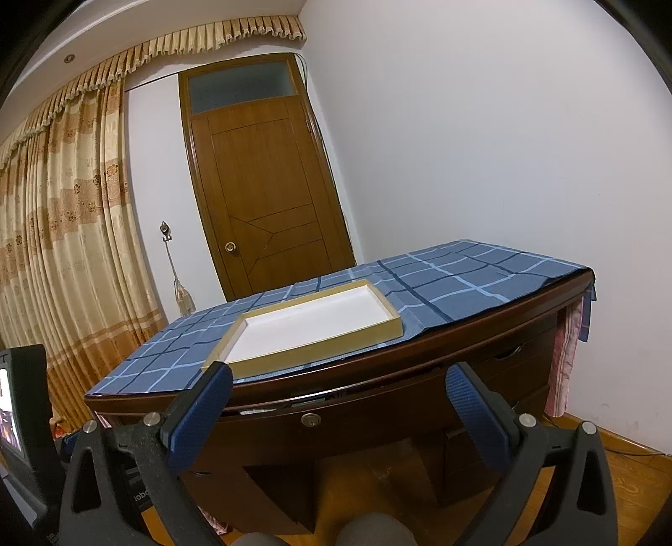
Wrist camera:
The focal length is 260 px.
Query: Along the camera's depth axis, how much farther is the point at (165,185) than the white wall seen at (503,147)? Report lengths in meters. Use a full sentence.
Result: Subtracting the depth of the white wall seen at (503,147) from that of the point at (165,185) gives 0.73 m.
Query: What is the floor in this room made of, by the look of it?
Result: Brown wood or wood-look flooring
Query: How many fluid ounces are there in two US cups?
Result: There are 16 US fluid ounces in two US cups.
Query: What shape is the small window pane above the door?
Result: Roughly rectangular
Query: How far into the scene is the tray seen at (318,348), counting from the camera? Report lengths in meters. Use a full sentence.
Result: Seen from the camera, the tray seen at (318,348) lies at a depth of 0.34 m.
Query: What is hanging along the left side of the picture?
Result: A long patterned curtain
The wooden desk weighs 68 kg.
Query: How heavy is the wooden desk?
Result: The wooden desk weighs 68 kg.
